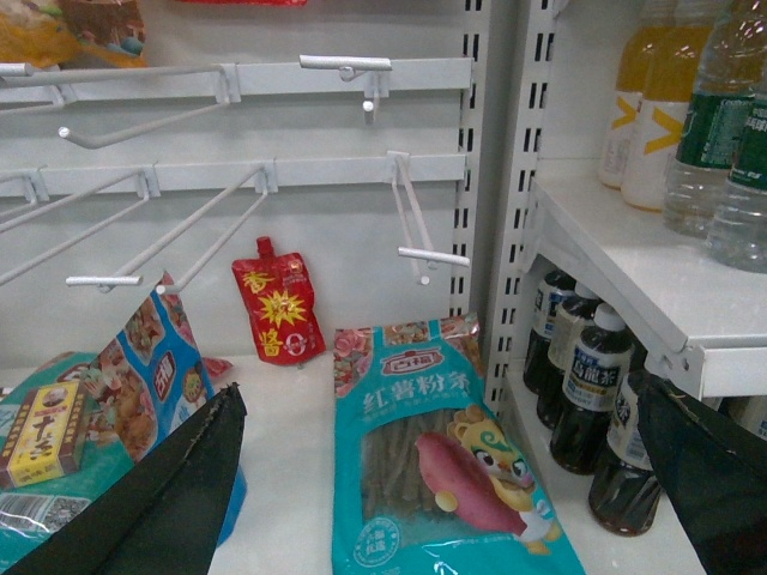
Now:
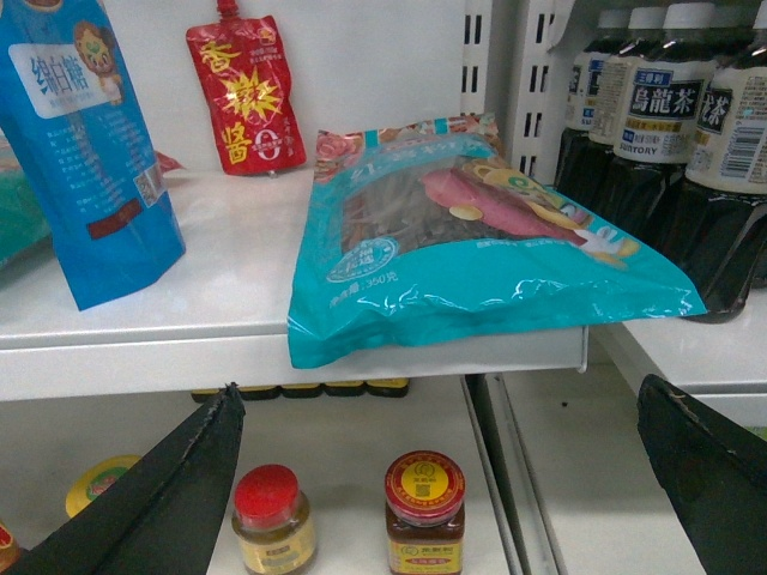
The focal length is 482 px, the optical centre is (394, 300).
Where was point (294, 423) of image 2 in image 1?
hidden
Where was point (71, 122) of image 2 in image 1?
hidden
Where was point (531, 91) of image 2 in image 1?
[506, 294]
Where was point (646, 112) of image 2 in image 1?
[582, 378]
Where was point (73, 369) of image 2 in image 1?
out of view
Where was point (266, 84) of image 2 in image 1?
[294, 298]
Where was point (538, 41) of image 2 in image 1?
[511, 261]
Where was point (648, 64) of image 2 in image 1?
[583, 346]
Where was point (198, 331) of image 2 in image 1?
out of view
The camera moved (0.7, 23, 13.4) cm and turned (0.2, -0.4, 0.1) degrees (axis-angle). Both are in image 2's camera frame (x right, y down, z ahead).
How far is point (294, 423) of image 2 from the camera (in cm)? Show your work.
Same point in image 1: hidden, so can't triangulate
Depth by eye ≈ 62.5 cm
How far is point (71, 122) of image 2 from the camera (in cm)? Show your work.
Same point in image 1: hidden, so can't triangulate
Depth by eye ≈ 25.2 cm
